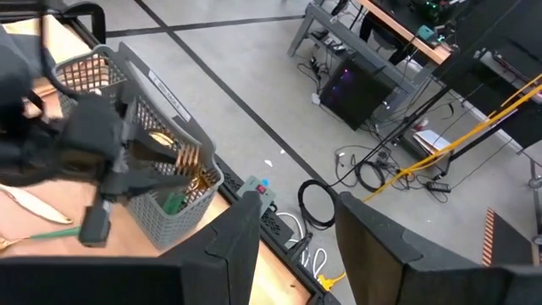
What depth does the camera see the point at <9, 55> at? Use metres.
about 0.21 m

How much further away from here is the point at <230, 32> than the point at <251, 95>? Use metres.
about 0.47 m

From this vantage point, how far off is the point at <495, 63>? Use metres.
about 2.00 m

Depth reading at the point at <355, 149>? Use metres.
about 2.27 m

Estimate the camera's range to the point at <296, 134>. Use metres.
about 2.09 m

What is the distance between the point at <488, 42> and the point at <9, 55>, measured point to point? Use metres.
about 2.70 m

The point at <488, 42> is less than 3 m from camera, true?
yes

how far between the point at <355, 149> and the point at <495, 63>
Use metres.
about 1.19 m

